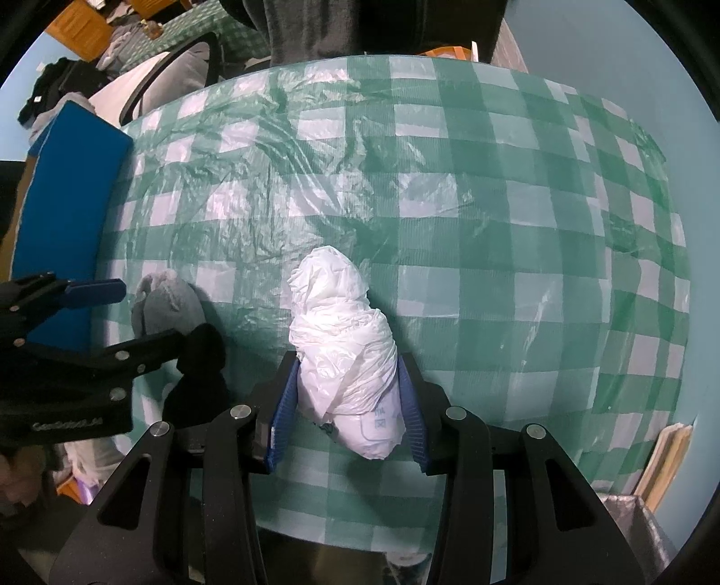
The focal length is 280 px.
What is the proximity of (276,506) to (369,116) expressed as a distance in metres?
0.286

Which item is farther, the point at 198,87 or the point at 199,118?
the point at 198,87

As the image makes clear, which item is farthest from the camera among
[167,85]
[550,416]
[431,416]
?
[167,85]

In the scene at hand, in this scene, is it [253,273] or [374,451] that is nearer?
[374,451]

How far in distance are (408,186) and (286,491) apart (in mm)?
217

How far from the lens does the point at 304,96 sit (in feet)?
0.573

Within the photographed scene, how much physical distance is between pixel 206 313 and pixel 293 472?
123 millimetres

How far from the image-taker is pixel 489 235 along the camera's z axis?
0.475ft

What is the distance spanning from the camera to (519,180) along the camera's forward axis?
14.3 cm

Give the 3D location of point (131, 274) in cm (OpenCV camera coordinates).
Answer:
(-19.4, -1.5, 19.2)

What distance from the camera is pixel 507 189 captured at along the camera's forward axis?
14.4 centimetres

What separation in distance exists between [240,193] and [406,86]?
14.5 centimetres

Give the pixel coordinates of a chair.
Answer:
(171, 76)

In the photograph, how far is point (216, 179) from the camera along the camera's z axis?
0.595 feet

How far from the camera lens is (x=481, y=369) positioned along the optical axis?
0.140 metres

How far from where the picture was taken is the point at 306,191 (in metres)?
0.167

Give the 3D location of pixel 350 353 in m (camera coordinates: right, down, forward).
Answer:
(0.001, 0.022, 0.097)

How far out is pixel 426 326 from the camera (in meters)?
0.148
